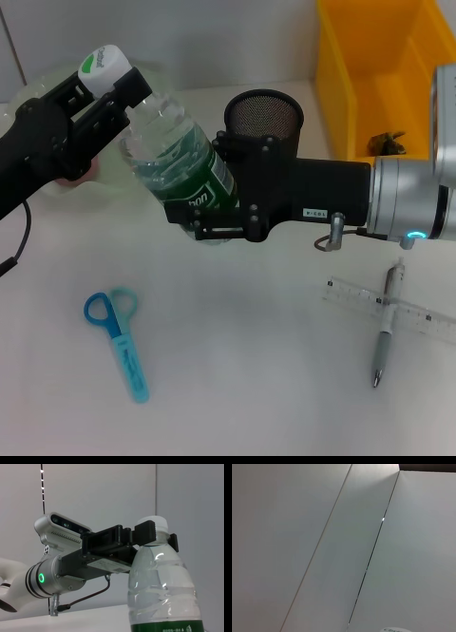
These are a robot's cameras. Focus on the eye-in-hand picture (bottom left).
Question: Depth reading at the surface at (99,499) in mm? Number only.
Answer: 743

Question: Distance of the bottle near (164,586) relative to the surface at (26,472) in mm? Number only.
Answer: 642

Question: The surface at (191,552) and the surface at (196,547): distance in mm? Number only.
Answer: 26

Question: Say how far the surface at (15,526) is from the surface at (106,486). Report lengths in mm. Number only.
Answer: 327

